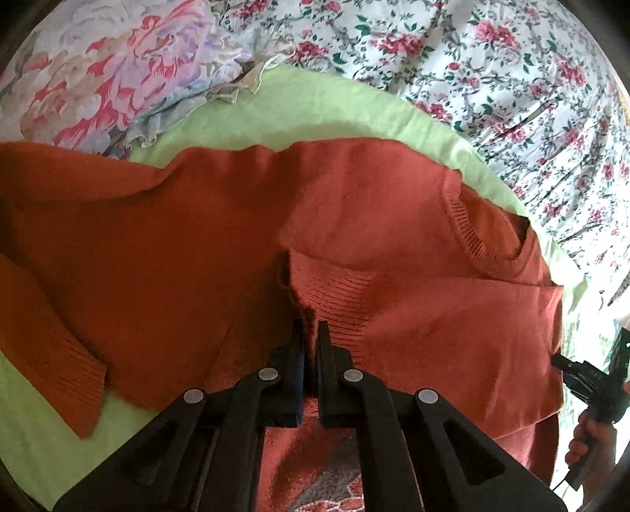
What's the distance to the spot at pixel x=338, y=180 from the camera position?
~15.6 centimetres

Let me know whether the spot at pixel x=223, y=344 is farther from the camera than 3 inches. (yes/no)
yes

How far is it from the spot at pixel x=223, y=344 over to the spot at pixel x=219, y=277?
~3.7 centimetres

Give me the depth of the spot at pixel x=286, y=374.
~7.6 centimetres

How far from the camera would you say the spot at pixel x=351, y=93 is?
~21.1 centimetres

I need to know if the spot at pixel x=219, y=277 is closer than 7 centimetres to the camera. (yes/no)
no

